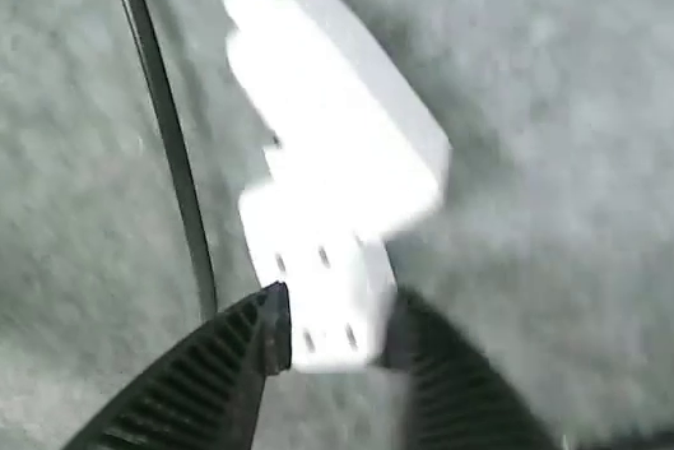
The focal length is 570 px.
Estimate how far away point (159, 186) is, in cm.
16.7
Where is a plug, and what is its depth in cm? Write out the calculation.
Location: (358, 134)
Edges: (277, 134), (386, 56)
Apparent size = √((386 - 277)² + (134 - 56)²) = 134 px
Physical size ≈ 2.9 cm
Depth = focal length × physical size / apparent size = 570 × 2.9 / 134 = 12.3 cm
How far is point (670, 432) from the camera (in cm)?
16.0
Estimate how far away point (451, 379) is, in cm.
9.9
